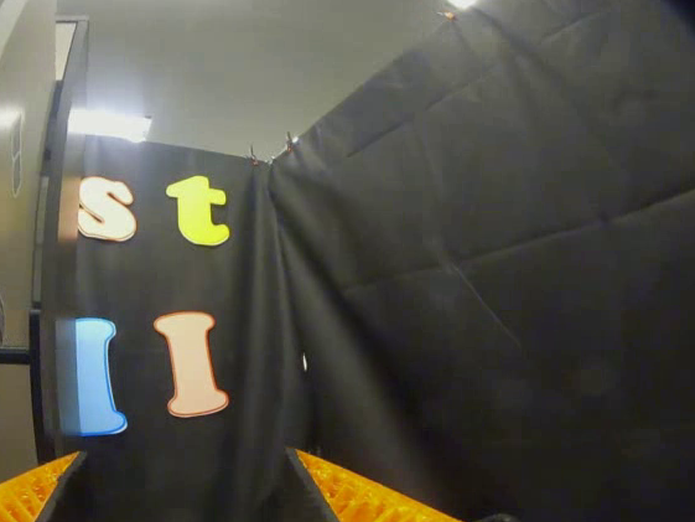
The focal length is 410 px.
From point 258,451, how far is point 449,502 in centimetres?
54.3

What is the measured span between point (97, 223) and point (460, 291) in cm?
89.8

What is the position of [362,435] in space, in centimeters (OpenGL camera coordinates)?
(6.7, -46.2, -87.8)

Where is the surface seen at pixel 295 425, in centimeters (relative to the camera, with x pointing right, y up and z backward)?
(-11.3, -50.8, -100.2)

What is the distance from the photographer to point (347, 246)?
1.038 meters

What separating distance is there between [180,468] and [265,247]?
30.65 inches

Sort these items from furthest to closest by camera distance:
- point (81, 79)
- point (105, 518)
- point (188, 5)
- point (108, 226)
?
point (188, 5) → point (108, 226) → point (105, 518) → point (81, 79)

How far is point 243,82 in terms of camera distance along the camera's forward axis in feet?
5.940

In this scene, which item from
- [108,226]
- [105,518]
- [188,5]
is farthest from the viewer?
[188,5]

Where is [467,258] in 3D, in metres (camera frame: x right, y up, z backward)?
(0.245, 0.009, -0.774)

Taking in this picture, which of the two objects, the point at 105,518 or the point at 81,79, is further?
the point at 105,518

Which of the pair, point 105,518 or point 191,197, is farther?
point 191,197

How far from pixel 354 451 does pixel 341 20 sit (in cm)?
199.1

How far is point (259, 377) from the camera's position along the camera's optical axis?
3.334 ft

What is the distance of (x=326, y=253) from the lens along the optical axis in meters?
1.092

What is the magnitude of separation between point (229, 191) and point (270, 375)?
68.5cm

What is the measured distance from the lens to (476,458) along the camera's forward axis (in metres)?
0.670

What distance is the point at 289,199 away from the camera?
1261 millimetres

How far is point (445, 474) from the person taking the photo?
709 mm

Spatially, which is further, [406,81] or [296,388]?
[296,388]

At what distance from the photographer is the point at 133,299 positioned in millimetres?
874

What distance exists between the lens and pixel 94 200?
2.932 feet

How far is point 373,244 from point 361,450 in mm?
559
